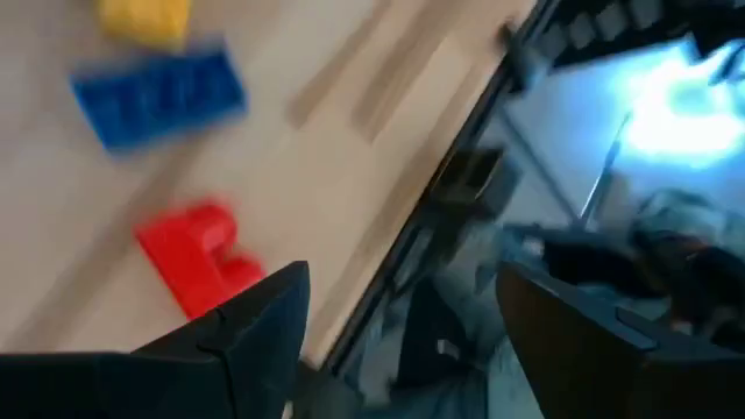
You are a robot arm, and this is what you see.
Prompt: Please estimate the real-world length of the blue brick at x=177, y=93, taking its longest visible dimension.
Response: 6.3 centimetres

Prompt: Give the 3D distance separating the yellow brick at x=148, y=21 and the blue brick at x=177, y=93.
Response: 3.0 centimetres

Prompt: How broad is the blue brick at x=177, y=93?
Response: 3.3 centimetres

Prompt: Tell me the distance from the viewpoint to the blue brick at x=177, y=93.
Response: 16.8 centimetres

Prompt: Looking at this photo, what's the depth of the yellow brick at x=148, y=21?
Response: 15.9 centimetres

